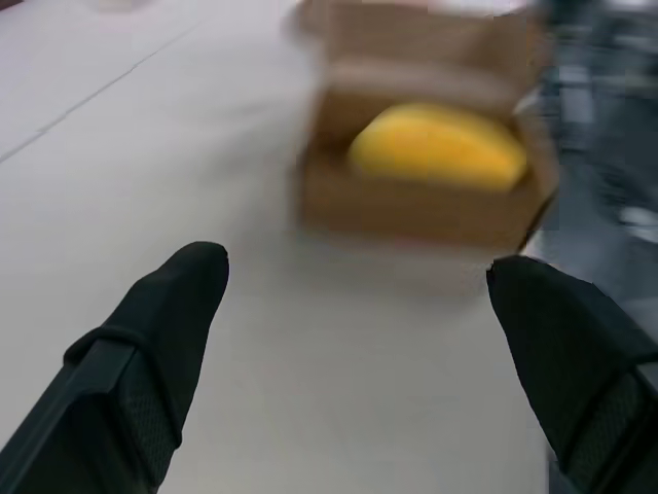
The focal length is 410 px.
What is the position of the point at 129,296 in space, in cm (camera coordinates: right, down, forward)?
(-3.5, 0.8, 7.1)

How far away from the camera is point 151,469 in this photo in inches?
2.56

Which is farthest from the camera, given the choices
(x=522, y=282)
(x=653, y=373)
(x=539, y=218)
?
(x=539, y=218)

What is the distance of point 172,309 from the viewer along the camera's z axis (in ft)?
0.232

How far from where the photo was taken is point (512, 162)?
0.781 ft

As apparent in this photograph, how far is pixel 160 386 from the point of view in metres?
0.065

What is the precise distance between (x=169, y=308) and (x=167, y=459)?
0.026m

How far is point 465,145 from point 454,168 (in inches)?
0.62

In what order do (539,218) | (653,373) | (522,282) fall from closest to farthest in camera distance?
(653,373) → (522,282) → (539,218)

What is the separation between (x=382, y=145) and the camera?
250mm

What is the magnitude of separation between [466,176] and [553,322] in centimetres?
17.3

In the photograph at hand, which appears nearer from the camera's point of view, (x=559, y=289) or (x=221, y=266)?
(x=559, y=289)

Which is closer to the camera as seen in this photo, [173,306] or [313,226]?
[173,306]

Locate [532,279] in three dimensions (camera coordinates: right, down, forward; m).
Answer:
(0.043, 0.006, 0.085)

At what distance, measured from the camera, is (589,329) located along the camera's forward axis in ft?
0.220

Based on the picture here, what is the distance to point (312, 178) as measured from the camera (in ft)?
0.759

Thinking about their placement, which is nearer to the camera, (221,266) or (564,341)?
(564,341)

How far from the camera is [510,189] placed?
0.232 m

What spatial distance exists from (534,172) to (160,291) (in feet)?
0.761

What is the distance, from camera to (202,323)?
88 mm

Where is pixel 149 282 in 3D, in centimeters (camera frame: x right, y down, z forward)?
(-3.3, 0.6, 7.5)

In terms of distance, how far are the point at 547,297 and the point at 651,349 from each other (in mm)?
20
